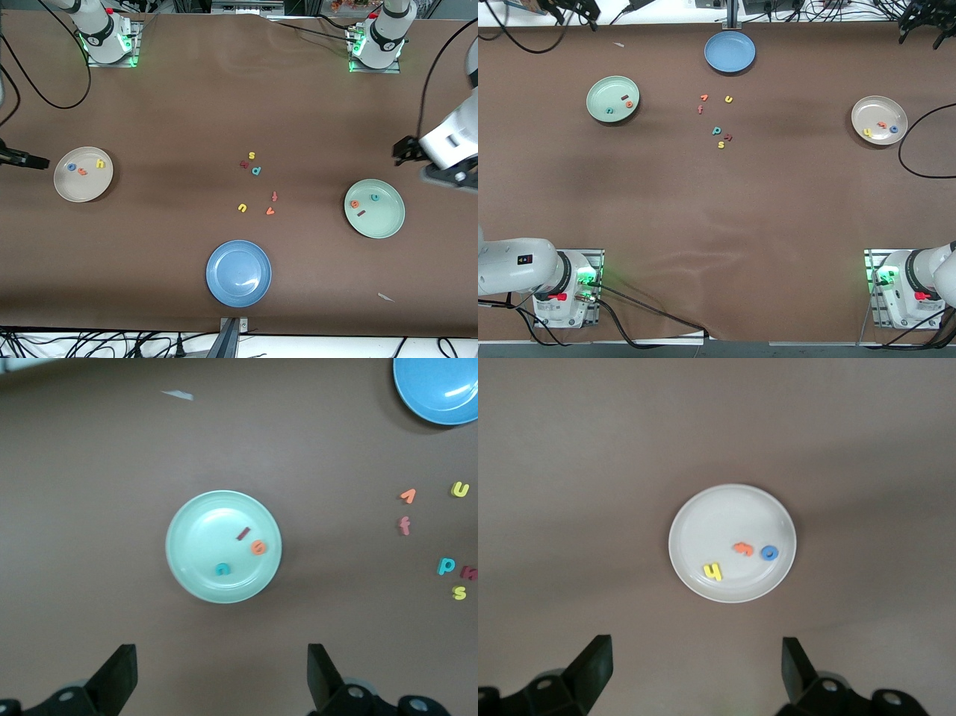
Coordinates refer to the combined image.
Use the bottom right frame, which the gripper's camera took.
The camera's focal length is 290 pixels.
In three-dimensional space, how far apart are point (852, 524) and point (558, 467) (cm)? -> Roughly 46.4 cm in a straight line.
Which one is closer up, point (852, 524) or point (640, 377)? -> It looks like point (640, 377) is nearer.
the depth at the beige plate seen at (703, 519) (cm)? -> The camera is 45.4 cm from the beige plate seen at (703, 519).
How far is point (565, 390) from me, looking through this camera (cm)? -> Looks like 39.8 cm.
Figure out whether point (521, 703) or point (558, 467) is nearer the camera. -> Point (521, 703) is closer to the camera.
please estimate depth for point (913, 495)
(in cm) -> I'd estimate 43.9 cm.
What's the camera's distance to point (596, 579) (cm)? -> Somewhere near 50.0 cm.
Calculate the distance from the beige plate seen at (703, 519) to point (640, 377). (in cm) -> It's about 21.7 cm.
